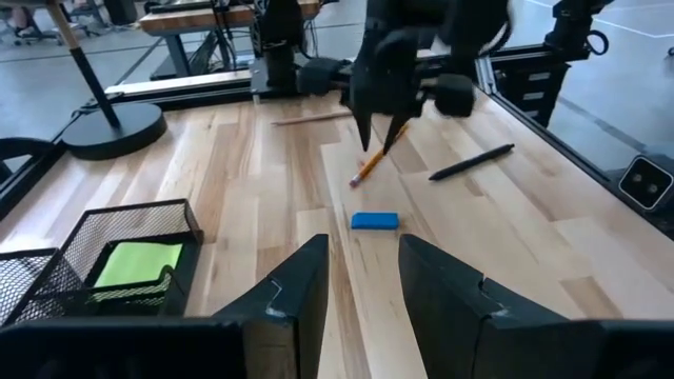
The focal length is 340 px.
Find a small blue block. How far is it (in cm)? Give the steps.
Location: (365, 220)
Edges: (352, 221), (398, 221)
Apparent span = 398 - 352 = 46 px
True span: about 5.1 cm
Depth = focal length * true span / apparent span = 340 * 5.1 / 46 = 37.7 cm
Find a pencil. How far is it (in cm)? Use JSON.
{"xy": [369, 167], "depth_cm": 45.7}
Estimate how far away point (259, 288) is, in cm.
6.9
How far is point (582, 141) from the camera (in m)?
2.053
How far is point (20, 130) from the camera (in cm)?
261.5
